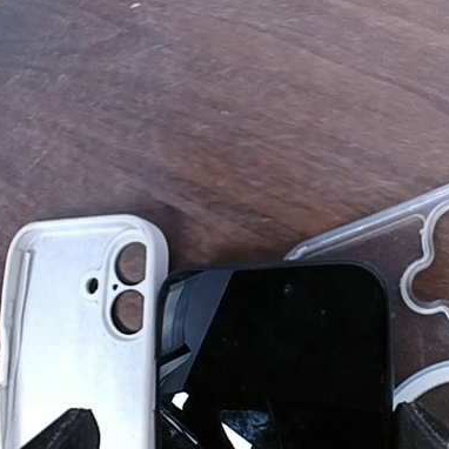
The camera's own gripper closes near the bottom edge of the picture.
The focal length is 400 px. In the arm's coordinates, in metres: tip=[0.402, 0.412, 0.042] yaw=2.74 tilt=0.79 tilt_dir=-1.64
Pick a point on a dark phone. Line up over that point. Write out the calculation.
Dark phone: at (274, 387)
Where the gripper would land: (244, 431)
Error right in the image ≈ 0.009 m
Error up in the image ≈ 0.012 m
Image right, in the arm's axes = (cos(yaw), sin(yaw)) = (cos(2.74), sin(2.74)) = (-0.920, 0.391)
Image up, in the arm's axes = (-sin(yaw), cos(yaw)) = (-0.391, -0.920)
Move = error right × image right + error up × image up = 0.009 × (-0.920, 0.391) + 0.012 × (-0.391, -0.920) = (-0.013, -0.008) m
Target = tip + move = (0.402, 0.412) + (-0.013, -0.008) = (0.389, 0.404) m
Length of the move = √((-0.013)² + (-0.008)²) = 0.015 m
Lined up to begin with (within 0.02 m)? 0.015 < 0.02, so yes
